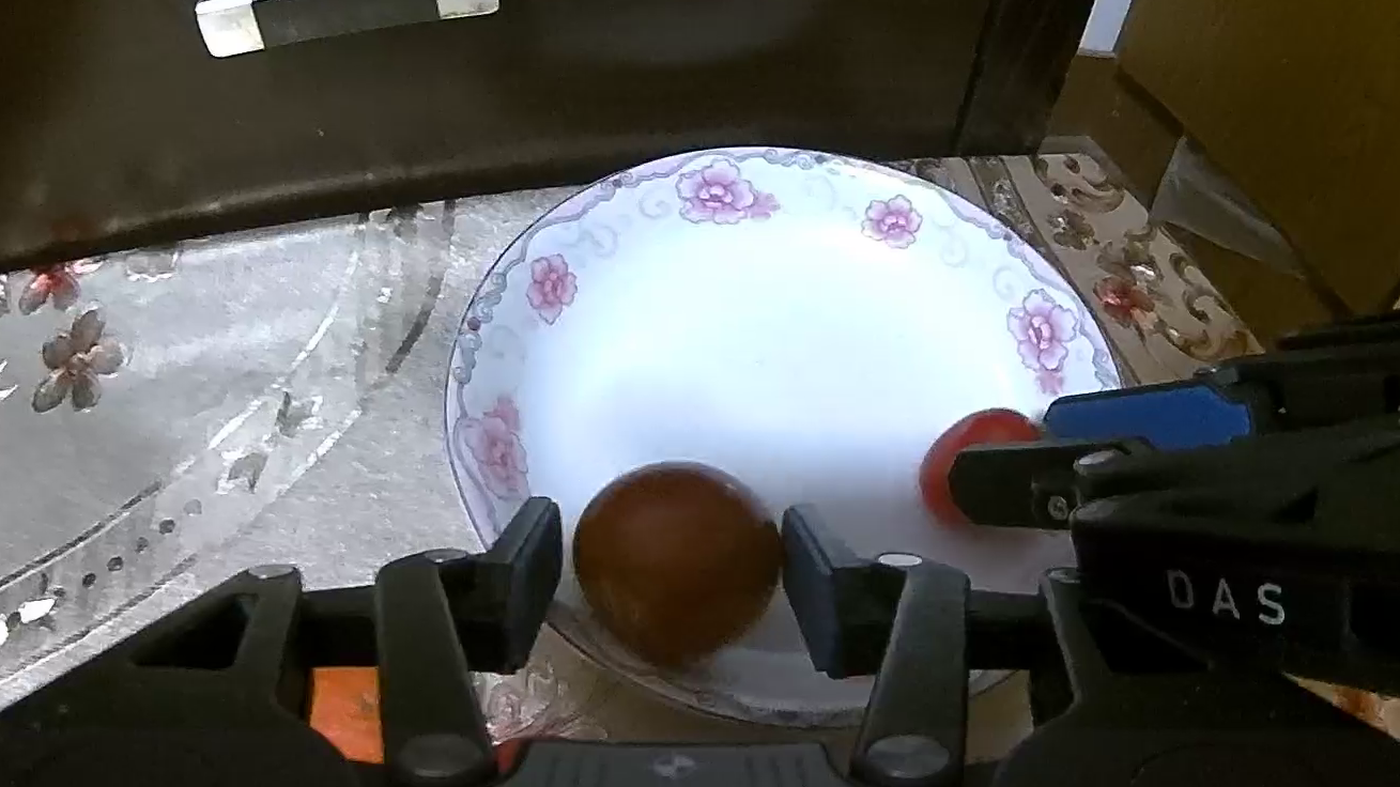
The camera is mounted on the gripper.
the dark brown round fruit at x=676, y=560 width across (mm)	38
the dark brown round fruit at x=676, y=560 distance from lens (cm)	13.8
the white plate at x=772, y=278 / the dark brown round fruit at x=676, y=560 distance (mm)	133
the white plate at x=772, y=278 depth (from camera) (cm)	25.4
